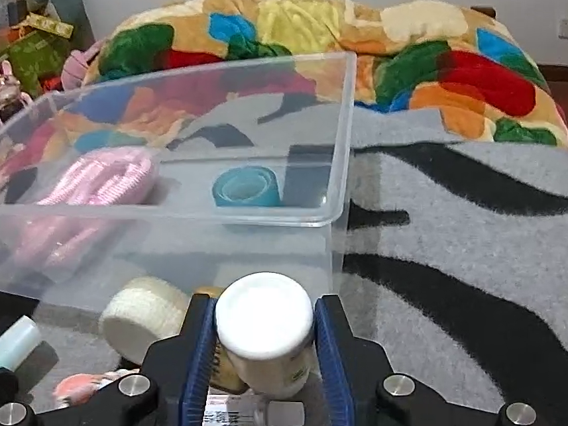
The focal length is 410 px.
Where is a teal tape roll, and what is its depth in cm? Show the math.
Pixel: (246, 189)
Edges: (212, 186), (278, 186)
Size in pixels = 278 - 212 = 66 px
True size ≈ 4.0 cm
Depth = focal length · true size / size in pixels = 410 · 4.0 / 66 = 24.8 cm
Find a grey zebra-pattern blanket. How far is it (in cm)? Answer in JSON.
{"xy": [500, 298], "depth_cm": 15.7}
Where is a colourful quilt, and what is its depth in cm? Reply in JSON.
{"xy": [308, 26], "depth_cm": 76.1}
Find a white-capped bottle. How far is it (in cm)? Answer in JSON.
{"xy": [265, 330], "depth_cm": 11.1}
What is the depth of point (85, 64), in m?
0.938
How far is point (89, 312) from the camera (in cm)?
20.5
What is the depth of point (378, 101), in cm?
65.7
